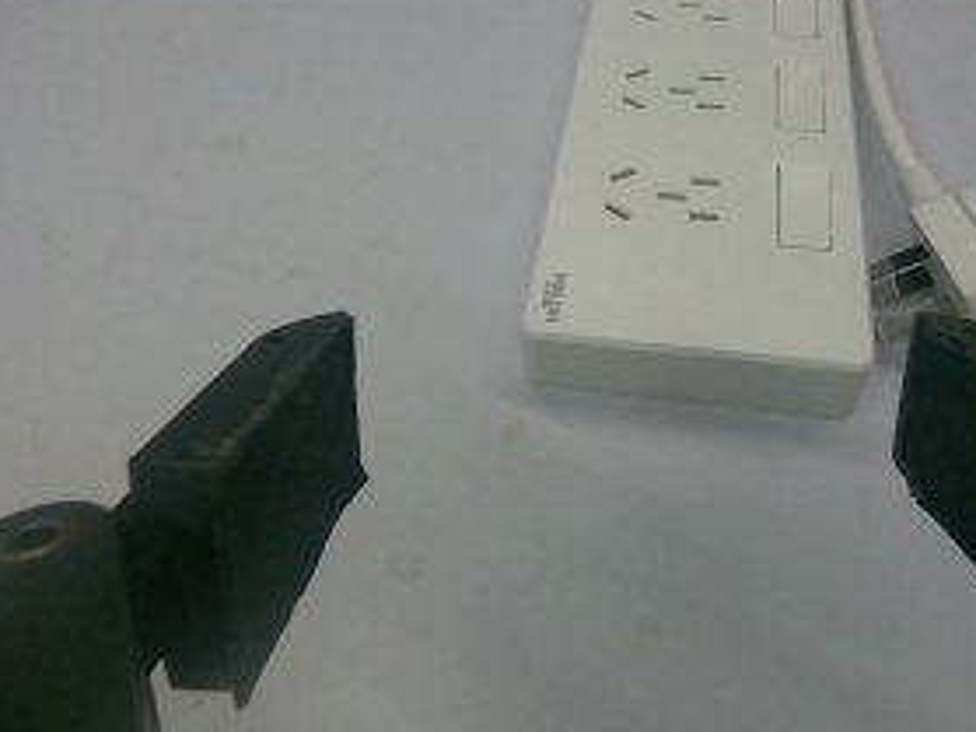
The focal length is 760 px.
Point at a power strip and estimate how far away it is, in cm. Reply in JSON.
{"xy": [701, 285], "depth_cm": 19.3}
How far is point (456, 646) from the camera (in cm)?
17.0
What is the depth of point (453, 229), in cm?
24.1
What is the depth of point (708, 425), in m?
0.198
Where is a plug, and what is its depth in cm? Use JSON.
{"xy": [963, 274], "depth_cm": 18.3}
